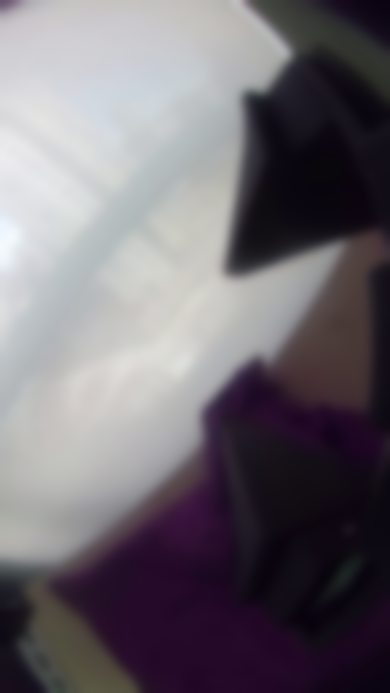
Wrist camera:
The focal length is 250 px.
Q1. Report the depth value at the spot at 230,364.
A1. 30.2 cm

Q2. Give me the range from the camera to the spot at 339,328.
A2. 22.4 cm

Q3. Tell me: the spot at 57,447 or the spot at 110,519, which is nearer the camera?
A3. the spot at 110,519

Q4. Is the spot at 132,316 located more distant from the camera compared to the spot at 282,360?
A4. yes

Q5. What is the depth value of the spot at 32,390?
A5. 41.6 cm

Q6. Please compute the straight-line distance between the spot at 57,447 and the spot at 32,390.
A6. 13.1 cm

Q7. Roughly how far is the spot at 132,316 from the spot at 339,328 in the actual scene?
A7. 32.7 cm

